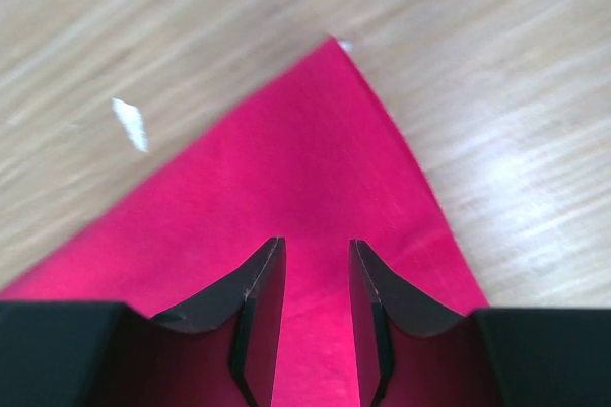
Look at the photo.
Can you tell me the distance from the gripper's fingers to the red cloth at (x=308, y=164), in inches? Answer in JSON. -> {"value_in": 2}
